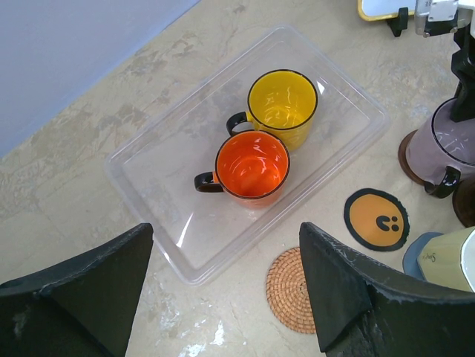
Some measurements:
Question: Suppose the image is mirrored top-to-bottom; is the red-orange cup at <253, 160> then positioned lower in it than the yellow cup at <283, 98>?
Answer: No.

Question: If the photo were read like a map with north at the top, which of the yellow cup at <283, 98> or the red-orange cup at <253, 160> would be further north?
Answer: The yellow cup.

